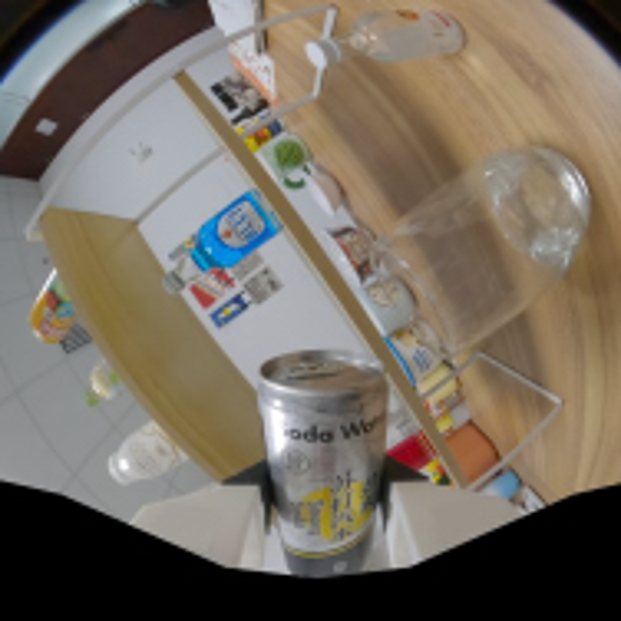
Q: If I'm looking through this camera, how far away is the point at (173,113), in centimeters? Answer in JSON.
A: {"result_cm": 171.2}
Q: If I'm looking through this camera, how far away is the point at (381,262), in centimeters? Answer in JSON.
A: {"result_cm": 13.5}
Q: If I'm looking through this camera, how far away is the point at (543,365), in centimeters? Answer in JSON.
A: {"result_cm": 24.0}
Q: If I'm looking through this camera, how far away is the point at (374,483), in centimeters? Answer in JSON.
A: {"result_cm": 9.7}
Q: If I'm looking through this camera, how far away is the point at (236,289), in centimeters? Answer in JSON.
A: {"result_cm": 200.5}
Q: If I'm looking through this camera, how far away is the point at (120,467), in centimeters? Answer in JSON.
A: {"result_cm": 22.4}
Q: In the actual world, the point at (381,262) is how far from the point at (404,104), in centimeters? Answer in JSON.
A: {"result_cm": 18.5}
